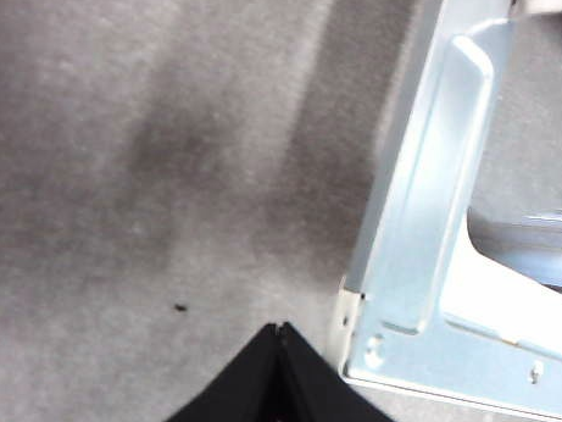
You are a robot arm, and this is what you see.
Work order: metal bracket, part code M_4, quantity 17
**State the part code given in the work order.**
M_4

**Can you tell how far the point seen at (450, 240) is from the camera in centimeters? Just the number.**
14

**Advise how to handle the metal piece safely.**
Grip it firmly, avoiding sharp edges

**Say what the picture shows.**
A silvery sheet-metal frame or panel with cut-out openings lies on a mottled grey-brown surface, with a dark pointed gripper tip at the bottom edge.

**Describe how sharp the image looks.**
Somewhat soft and grainy

